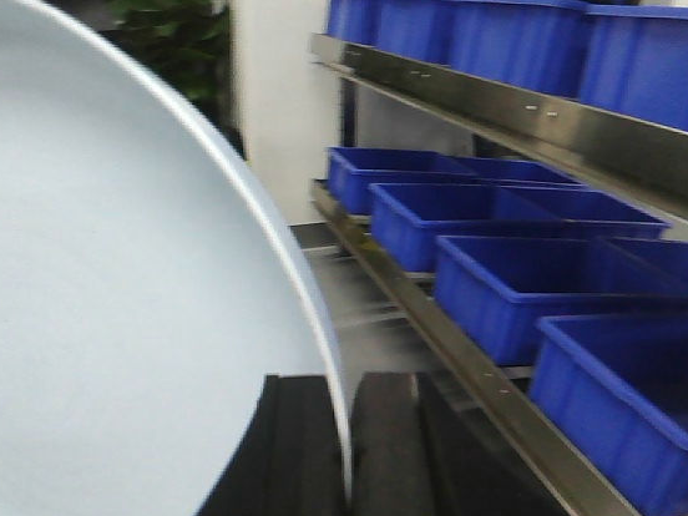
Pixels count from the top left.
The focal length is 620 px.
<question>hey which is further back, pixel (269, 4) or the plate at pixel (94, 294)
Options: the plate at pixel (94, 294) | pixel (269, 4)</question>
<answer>pixel (269, 4)</answer>
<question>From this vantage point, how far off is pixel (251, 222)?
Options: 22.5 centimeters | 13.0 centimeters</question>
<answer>13.0 centimeters</answer>
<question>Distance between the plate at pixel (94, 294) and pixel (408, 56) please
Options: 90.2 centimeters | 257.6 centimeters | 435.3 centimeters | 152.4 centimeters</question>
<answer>152.4 centimeters</answer>
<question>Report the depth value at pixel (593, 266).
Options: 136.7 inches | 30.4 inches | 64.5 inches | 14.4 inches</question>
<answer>64.5 inches</answer>
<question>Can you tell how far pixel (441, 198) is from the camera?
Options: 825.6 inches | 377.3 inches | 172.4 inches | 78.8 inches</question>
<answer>78.8 inches</answer>
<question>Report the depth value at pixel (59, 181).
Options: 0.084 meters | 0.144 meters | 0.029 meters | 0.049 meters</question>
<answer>0.144 meters</answer>
